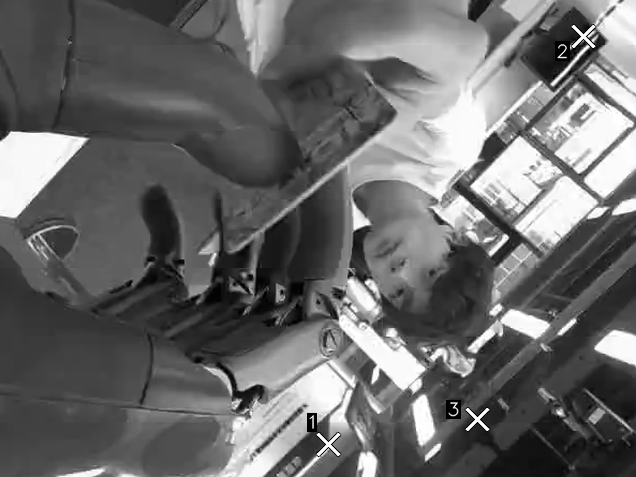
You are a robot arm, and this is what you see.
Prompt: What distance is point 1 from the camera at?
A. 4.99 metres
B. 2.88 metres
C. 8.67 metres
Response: A. 4.99 metres

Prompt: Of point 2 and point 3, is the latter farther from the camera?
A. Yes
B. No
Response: A. Yes

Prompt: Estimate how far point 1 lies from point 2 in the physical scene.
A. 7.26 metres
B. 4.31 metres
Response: B. 4.31 metres

